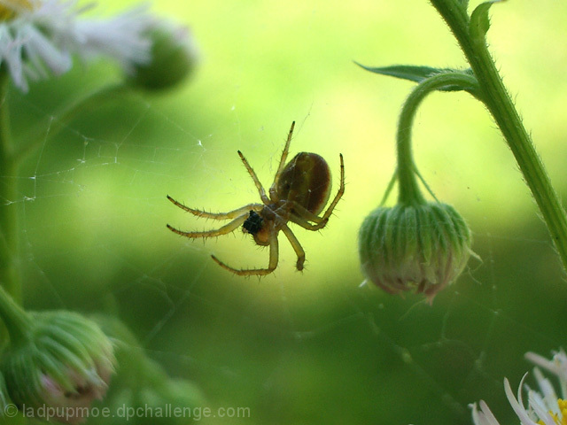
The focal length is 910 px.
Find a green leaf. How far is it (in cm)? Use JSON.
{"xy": [416, 73], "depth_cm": 4.7}
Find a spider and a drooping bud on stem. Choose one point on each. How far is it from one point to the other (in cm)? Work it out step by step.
Spider: pixel (277, 206), depth ≈ 6.4 cm
Drooping bud on stem: pixel (414, 224), depth ≈ 5.2 cm
Difference in the image plane ≈ 0.8 cm
Depth difference = 6.4 − 5.2 = 1.2 cm
Straight-line distance = √(difference in the image plane² + depth difference²) = √(0.8² + 1.2²) = 1.4 cm
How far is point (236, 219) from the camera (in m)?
0.066
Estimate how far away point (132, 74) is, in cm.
6.5
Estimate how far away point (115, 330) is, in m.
0.052
